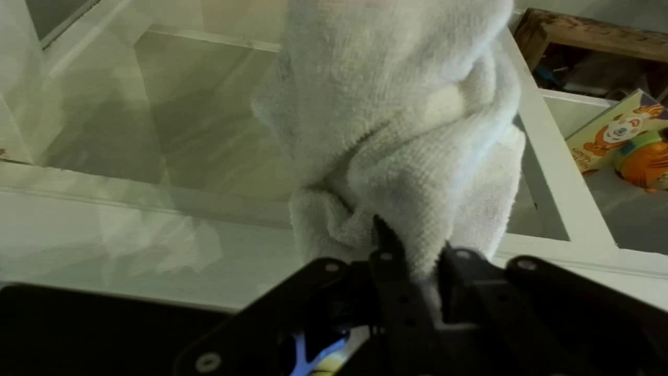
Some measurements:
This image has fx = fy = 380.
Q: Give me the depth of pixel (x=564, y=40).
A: About 0.662 m
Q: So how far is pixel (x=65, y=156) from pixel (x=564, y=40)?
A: About 0.749 m
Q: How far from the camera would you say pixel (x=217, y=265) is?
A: About 0.255 m
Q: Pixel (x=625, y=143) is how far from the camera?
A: About 0.556 m
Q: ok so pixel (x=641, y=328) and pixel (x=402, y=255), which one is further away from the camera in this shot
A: Pixel (x=402, y=255)
